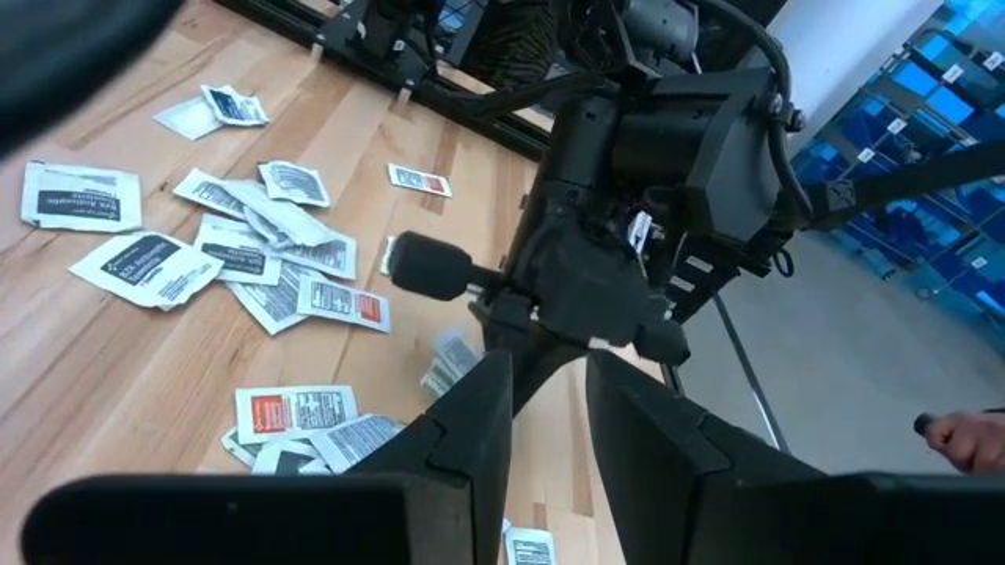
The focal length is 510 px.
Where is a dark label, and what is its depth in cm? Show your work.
Pixel: (134, 266)
Opposite edges: (118, 277), (168, 242)
Apparent size = sqrt((168 - 118)**2 + (277 - 242)**2) = 61 px
Physical size ~ 3.4 cm
Distance from the camera = focal length * physical size / apparent size = 510 * 3.4 / 61 = 28.4 cm
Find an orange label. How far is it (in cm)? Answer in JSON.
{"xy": [368, 305], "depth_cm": 34.5}
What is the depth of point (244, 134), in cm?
41.4
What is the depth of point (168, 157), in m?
0.354
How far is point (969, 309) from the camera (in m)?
4.285
